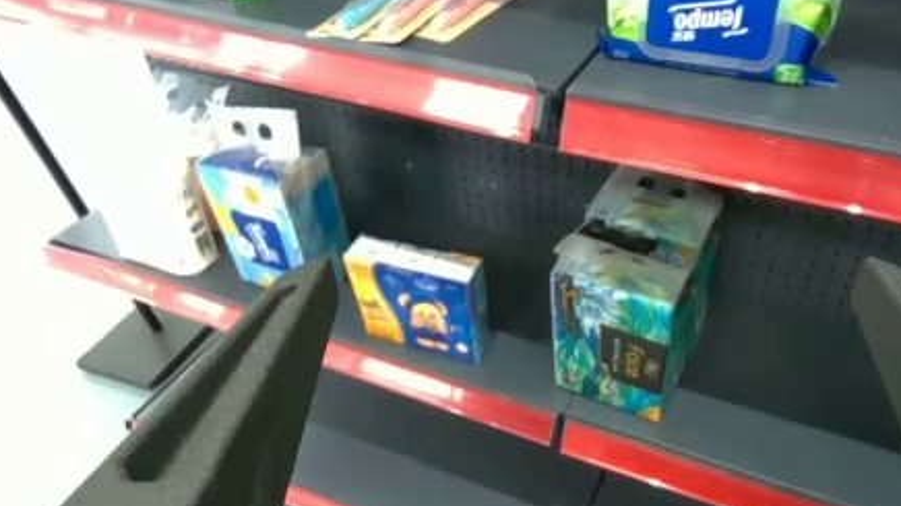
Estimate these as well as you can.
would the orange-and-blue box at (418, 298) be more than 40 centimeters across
Nope
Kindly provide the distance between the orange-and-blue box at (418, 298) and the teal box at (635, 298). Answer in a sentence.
The straight-line distance between the orange-and-blue box at (418, 298) and the teal box at (635, 298) is 25.2 centimeters.
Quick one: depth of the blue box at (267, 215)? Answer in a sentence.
Along the camera's viewing axis, the blue box at (267, 215) is 78.5 centimeters out.
